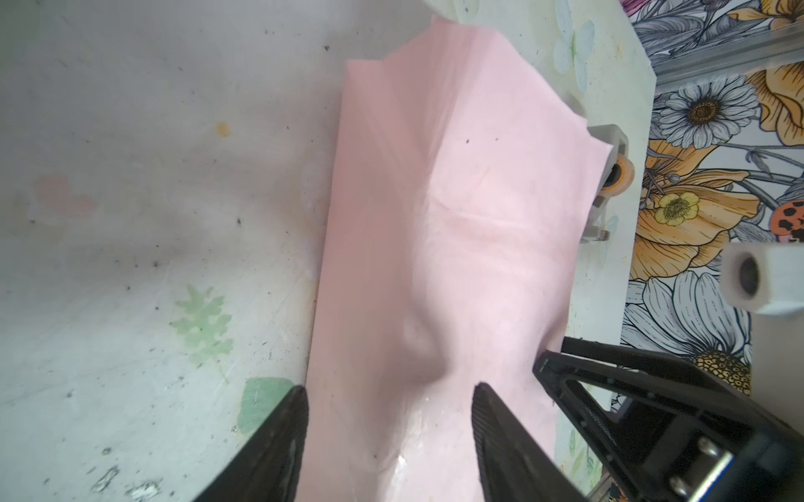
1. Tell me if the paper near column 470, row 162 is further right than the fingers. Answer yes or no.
Yes
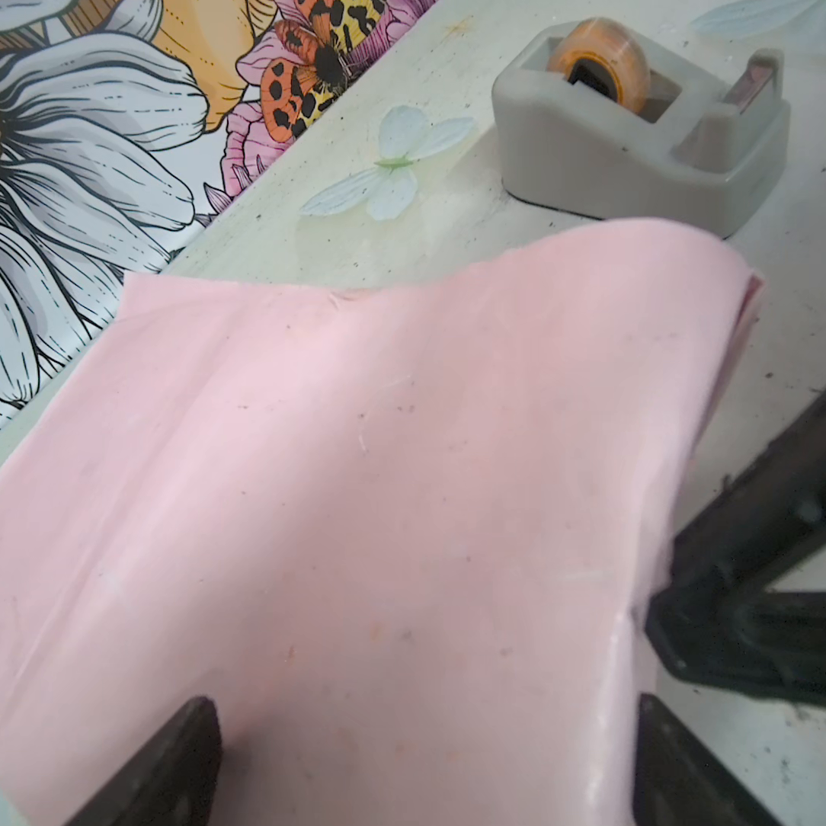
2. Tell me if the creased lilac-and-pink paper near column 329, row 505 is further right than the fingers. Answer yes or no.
No
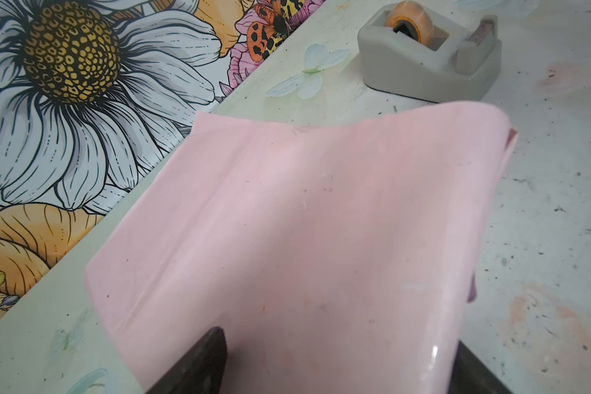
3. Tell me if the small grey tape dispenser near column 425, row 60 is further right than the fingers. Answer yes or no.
Yes
